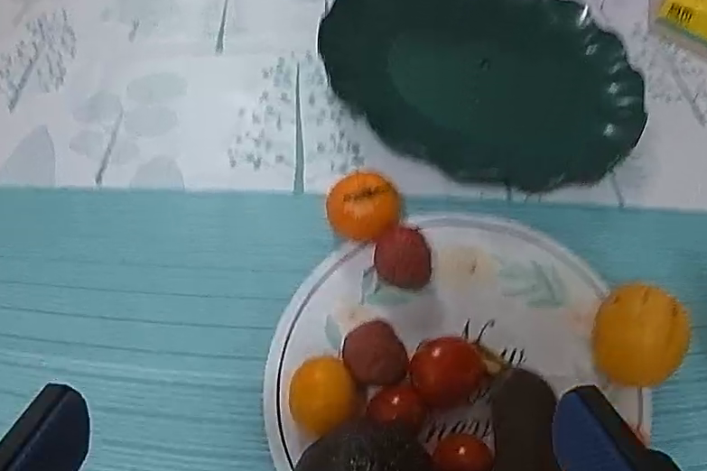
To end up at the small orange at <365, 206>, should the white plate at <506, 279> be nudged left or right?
Left

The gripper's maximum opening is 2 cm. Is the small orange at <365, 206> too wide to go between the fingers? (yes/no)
Yes

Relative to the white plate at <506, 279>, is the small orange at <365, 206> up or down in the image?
Up

